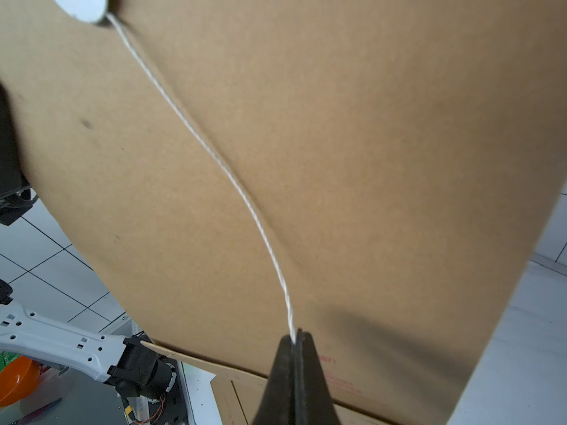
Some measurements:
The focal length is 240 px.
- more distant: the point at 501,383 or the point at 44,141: The point at 501,383
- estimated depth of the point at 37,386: 67.2 cm
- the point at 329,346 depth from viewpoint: 12.1 cm
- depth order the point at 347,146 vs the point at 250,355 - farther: The point at 250,355
